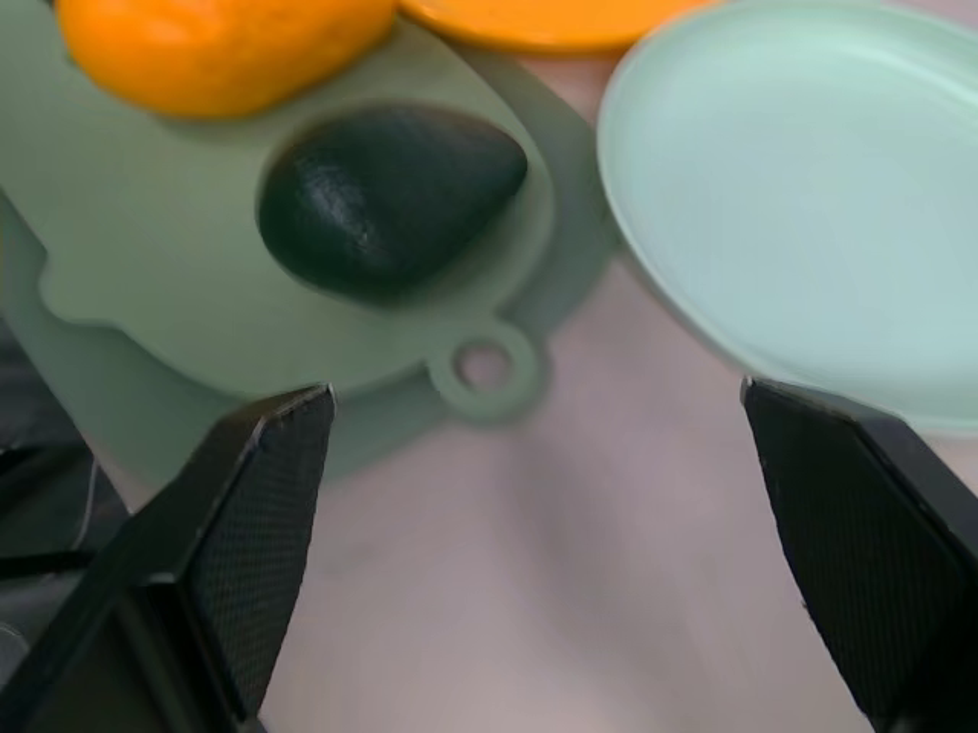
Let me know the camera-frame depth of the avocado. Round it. 17 cm
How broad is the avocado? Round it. 6 cm
